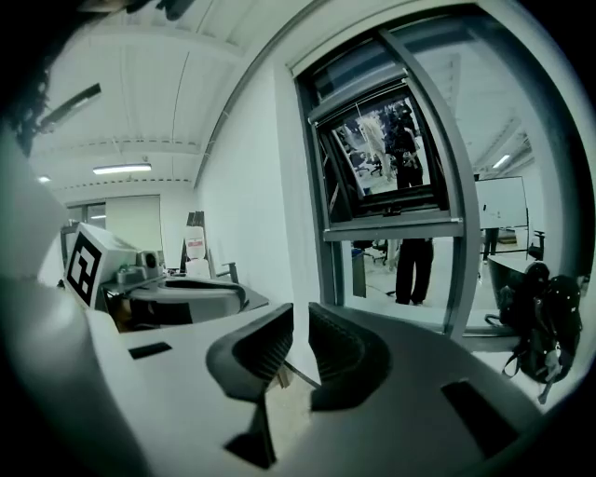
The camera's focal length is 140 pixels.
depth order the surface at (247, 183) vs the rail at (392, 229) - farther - The surface at (247, 183)
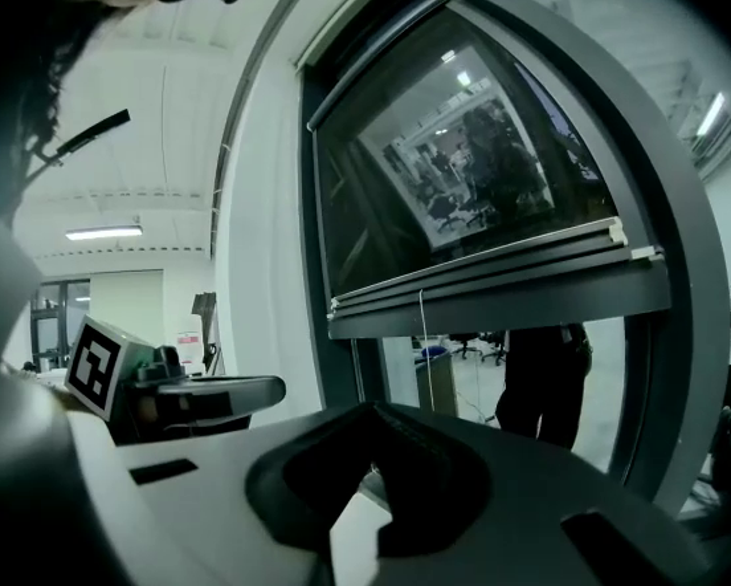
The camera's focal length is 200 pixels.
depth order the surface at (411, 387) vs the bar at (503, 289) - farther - The surface at (411, 387)
